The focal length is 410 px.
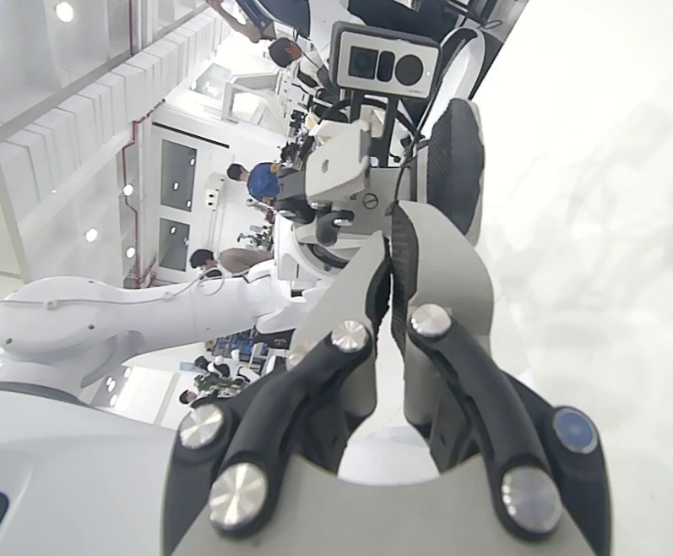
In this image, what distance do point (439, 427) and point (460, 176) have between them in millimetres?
86

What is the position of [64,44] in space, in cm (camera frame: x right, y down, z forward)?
(-239.1, -209.7, 360.5)

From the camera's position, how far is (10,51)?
3199mm

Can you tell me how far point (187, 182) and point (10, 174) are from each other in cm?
216.7

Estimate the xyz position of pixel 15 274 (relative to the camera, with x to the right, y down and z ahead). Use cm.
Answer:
(-264.7, -5.7, 366.9)

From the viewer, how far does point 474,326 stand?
9.0 cm

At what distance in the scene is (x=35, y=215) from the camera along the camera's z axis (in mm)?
3754

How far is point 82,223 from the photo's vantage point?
4.543 metres

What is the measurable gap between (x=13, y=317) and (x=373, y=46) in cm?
49.2

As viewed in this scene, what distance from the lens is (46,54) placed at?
11.418 ft

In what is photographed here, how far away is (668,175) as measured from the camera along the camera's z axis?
207 millimetres

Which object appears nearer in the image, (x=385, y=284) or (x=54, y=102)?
(x=385, y=284)

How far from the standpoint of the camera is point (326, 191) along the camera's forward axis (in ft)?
0.482

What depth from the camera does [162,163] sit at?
17.315 ft

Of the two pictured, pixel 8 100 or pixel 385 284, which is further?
pixel 8 100

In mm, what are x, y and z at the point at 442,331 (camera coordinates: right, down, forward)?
(24, 11, 81)

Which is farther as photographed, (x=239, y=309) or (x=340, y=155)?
(x=239, y=309)

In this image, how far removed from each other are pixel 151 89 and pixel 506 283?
513.7 cm

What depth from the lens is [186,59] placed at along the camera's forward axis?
482.0 cm

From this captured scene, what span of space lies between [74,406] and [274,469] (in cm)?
44.0

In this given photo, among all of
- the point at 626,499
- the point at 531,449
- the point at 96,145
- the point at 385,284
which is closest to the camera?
the point at 531,449

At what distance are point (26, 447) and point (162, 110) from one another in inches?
215.21

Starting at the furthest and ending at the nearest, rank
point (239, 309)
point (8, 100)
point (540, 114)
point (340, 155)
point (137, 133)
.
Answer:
1. point (137, 133)
2. point (8, 100)
3. point (239, 309)
4. point (540, 114)
5. point (340, 155)
